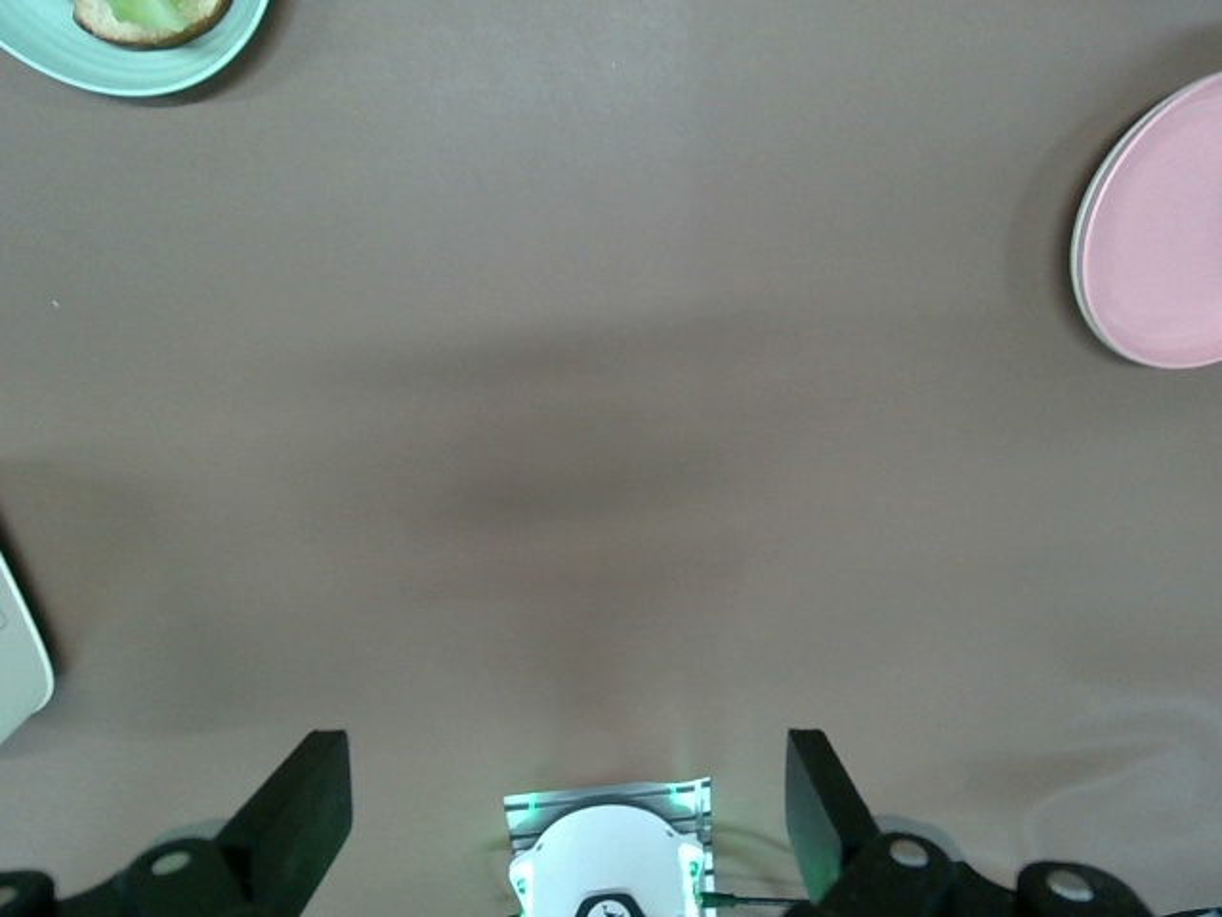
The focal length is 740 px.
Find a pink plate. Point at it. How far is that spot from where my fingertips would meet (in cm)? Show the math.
Where the fingertips would meet: pixel (570, 746), depth ≈ 16.4 cm
Pink plate: pixel (1163, 230), depth ≈ 52.4 cm
Ahead = object depth − fingertip depth = 52.4 − 16.4 = 36.0 cm
Right of the fingertips ≈ 40.1 cm
Down from the fingertips ≈ -23.1 cm
Total distance = √(ahead² + right² + down²) = √(36.0² + 40.1² + (-23.1)²) = 58.6 cm
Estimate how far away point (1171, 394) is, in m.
0.579
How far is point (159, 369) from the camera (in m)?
0.518
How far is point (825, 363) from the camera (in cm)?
55.0
